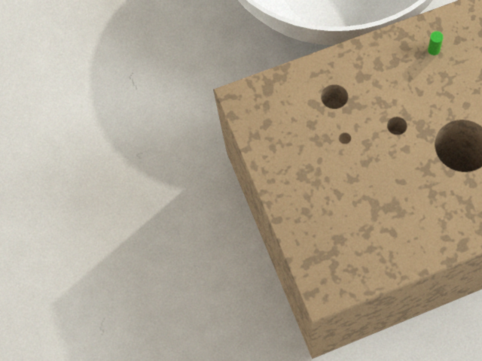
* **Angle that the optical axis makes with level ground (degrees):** 68
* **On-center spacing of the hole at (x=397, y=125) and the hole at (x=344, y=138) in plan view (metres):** 0.020
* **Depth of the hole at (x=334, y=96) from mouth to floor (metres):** 0.014
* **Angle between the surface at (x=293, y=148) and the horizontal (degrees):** 0
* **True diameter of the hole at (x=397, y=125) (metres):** 0.007
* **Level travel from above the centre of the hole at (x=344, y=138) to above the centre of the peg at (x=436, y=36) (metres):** 0.050
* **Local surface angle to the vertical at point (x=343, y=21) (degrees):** 90
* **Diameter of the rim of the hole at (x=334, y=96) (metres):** 0.010
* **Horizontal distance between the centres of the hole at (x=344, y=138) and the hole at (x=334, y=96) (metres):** 0.017
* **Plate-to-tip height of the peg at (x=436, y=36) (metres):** 0.010
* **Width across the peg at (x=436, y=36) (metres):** 0.005
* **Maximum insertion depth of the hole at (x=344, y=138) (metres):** 0.003
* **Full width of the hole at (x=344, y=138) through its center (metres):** 0.005
